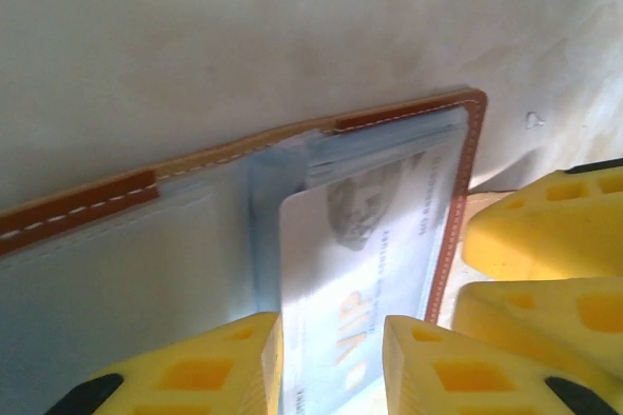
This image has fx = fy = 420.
<question>I'm aiming for the card holder at (122, 265): left or right from here?</question>
<answer>left</answer>
<question>Please report the distance between the fingertips and the pale VIP card at (359, 234). Give it in cm.</question>
<answer>2.3</answer>
<question>I'd like to know the vertical offset, gripper frame, from my fingers' line to the card holder at (122, 265). Give it in cm.</question>
<answer>2.3 up</answer>
